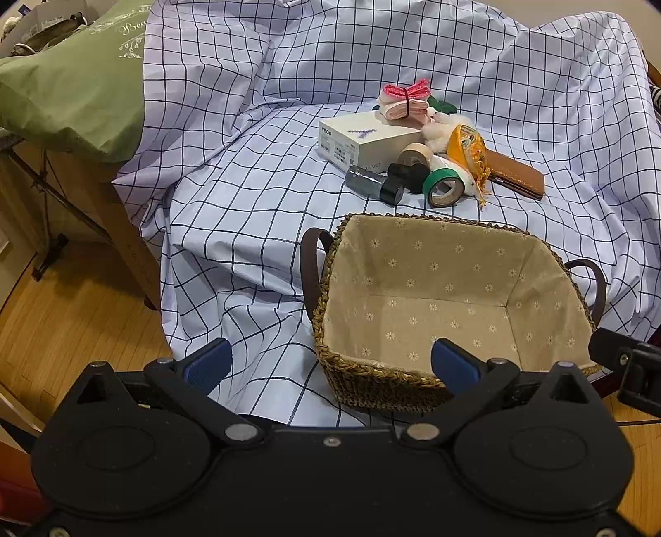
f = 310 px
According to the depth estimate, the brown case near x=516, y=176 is 38 centimeters from the camera.
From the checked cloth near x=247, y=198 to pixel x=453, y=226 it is 27 centimeters.
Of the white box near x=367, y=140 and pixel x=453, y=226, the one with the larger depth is the white box near x=367, y=140.
